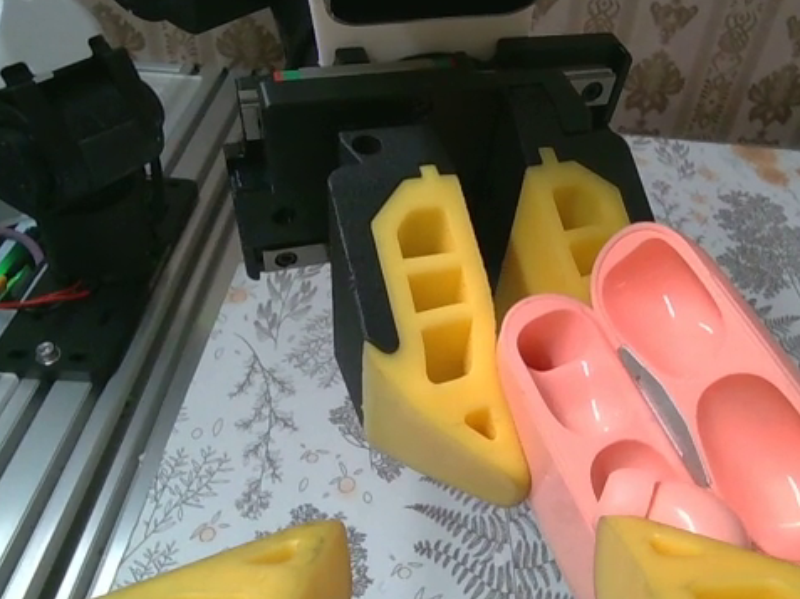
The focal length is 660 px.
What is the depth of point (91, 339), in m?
0.394
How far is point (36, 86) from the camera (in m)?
0.324
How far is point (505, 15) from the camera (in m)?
0.159
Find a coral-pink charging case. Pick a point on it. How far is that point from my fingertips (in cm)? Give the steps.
Where the fingertips would meet: pixel (474, 549), depth ≈ 9.3 cm
Coral-pink charging case: pixel (787, 494), depth ≈ 9.6 cm
Ahead = object depth − fingertip depth = 9.6 − 9.3 = 0.3 cm
Right of the fingertips ≈ 4.6 cm
Down from the fingertips ≈ -0.7 cm
Straight-line distance = √(ahead² + right² + down²) = √(0.3² + 4.6² + (-0.7)²) = 4.7 cm
